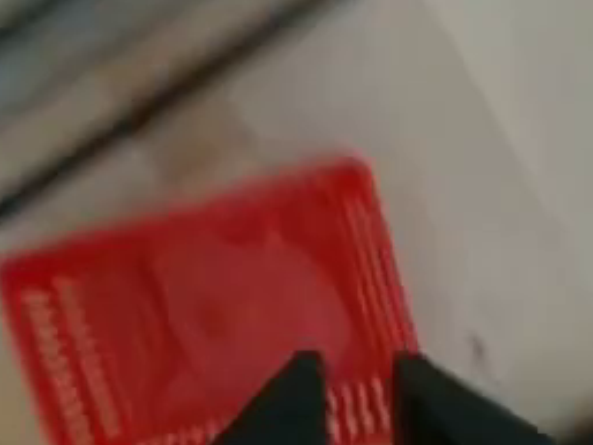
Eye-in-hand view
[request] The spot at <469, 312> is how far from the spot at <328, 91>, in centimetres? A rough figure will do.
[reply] roughly 12 centimetres
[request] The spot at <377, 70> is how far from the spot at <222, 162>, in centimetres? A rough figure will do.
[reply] roughly 8 centimetres
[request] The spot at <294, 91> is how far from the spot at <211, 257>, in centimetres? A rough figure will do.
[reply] roughly 8 centimetres
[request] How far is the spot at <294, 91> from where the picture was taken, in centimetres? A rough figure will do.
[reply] roughly 33 centimetres
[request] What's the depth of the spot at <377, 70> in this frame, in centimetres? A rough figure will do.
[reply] roughly 33 centimetres
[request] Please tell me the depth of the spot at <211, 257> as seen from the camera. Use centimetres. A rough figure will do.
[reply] roughly 34 centimetres
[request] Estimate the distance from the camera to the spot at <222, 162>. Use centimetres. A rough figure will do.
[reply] roughly 34 centimetres
